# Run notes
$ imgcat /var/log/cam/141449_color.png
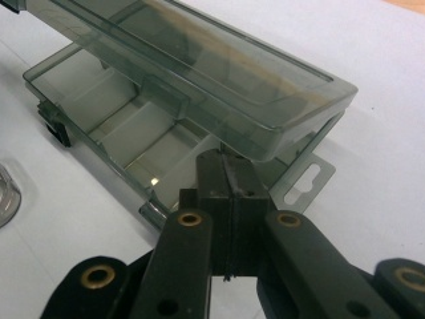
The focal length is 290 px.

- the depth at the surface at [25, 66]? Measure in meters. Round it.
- 0.27 m.
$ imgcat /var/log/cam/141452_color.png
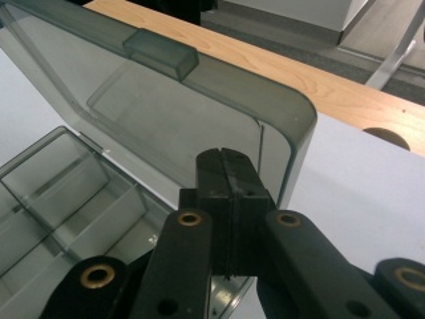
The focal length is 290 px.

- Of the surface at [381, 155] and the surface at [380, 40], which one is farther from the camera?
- The surface at [380, 40].
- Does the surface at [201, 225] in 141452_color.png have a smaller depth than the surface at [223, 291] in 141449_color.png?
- Yes.
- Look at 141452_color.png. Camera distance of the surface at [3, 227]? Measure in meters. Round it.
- 0.19 m.
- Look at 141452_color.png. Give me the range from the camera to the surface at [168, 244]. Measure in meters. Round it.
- 0.06 m.
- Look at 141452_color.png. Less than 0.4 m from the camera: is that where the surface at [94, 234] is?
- Yes.
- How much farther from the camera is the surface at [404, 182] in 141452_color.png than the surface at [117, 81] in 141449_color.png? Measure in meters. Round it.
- 0.03 m.
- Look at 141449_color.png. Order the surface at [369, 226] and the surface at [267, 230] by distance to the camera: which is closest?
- The surface at [267, 230].
